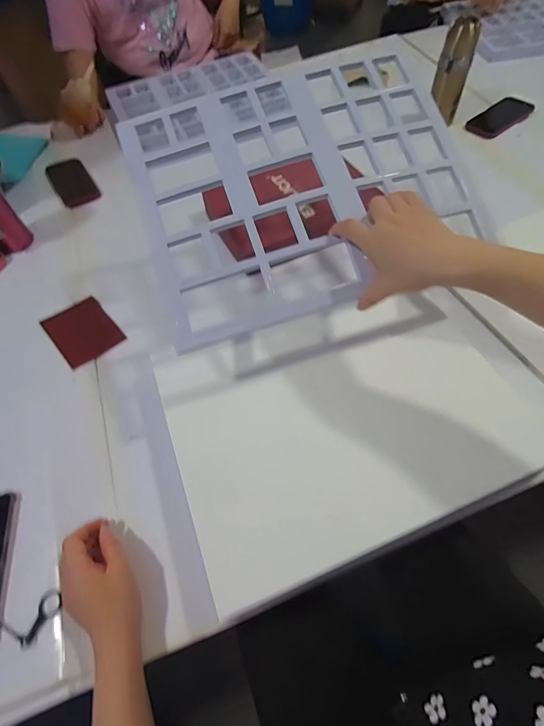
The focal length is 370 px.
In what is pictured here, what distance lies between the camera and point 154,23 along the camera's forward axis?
3.545ft

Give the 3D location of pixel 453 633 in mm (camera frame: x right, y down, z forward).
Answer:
(220, 327, 444)

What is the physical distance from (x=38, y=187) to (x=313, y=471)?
0.908 metres

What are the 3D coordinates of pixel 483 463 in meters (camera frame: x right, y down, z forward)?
(0.246, 0.117, 0.426)

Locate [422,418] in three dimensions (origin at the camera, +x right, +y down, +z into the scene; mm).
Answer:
(188, 69, 457)

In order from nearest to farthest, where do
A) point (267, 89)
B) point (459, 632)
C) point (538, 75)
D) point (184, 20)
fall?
point (459, 632)
point (267, 89)
point (538, 75)
point (184, 20)

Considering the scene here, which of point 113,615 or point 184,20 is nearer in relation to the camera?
point 113,615

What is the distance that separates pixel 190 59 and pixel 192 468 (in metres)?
1.302

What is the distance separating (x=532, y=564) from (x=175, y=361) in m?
1.188

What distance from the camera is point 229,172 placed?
479mm

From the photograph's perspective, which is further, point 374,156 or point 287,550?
point 374,156

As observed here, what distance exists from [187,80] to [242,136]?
0.762 m

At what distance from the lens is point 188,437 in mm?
459

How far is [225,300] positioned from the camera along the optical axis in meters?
0.670

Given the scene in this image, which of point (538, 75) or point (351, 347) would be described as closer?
point (351, 347)

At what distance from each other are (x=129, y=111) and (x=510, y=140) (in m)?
0.954

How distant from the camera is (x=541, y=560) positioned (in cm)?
104.7

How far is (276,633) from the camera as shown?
0.470 m

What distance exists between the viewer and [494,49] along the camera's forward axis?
1040mm

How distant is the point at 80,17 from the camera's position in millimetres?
1053

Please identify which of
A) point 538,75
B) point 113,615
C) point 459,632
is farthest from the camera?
point 538,75

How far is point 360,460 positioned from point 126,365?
40.2 centimetres

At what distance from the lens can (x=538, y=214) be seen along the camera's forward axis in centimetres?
70.1
